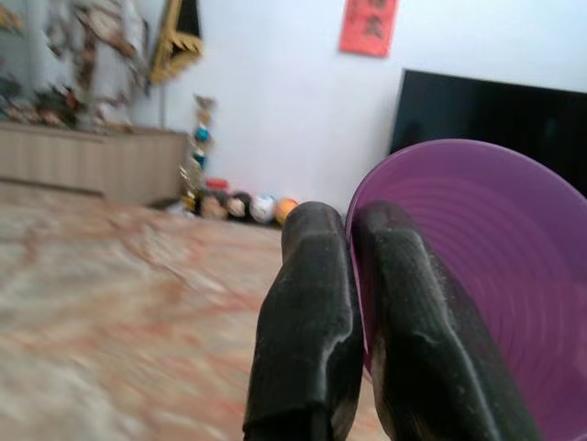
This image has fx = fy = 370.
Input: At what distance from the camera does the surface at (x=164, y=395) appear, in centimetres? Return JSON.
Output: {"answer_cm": 36}
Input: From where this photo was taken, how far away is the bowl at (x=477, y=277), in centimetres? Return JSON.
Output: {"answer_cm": 13}
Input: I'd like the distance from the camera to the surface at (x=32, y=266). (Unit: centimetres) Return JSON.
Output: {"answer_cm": 59}
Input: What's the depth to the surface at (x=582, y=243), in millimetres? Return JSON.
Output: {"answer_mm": 106}
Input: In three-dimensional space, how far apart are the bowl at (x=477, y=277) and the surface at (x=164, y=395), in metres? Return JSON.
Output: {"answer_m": 0.34}
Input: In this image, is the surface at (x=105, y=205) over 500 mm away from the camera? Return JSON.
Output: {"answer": true}
